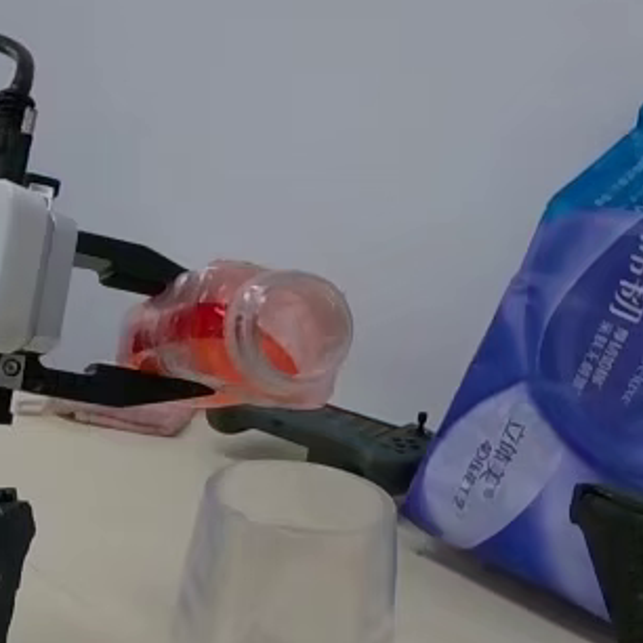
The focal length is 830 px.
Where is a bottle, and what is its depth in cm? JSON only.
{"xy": [259, 333], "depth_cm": 26.9}
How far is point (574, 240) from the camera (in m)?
0.572
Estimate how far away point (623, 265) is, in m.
0.546
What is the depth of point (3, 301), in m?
0.238
